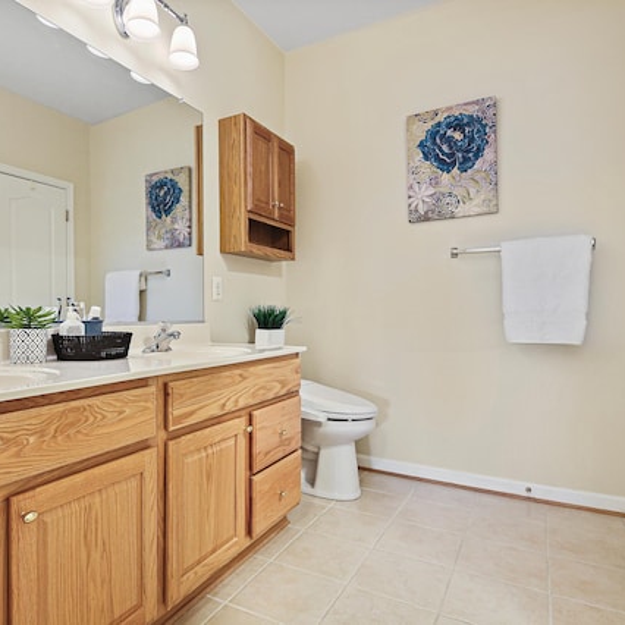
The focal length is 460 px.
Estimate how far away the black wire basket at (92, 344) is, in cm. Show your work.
Endpoints: (53, 348), (130, 345)
Physical size ≈ 23.9 cm
Apparent size = √((130 - 53)² + (348 - 345)²) = 77 px
Depth = focal length × physical size / apparent size = 460 × 23.9 / 77 = 142.8 cm
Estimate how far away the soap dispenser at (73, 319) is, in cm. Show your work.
Endpoints: (71, 306), (71, 336)
Physical size ≈ 9.4 cm
Apparent size = 336 - 306 = 30 px
Depth = focal length × physical size / apparent size = 460 × 9.4 / 30 = 144.1 cm
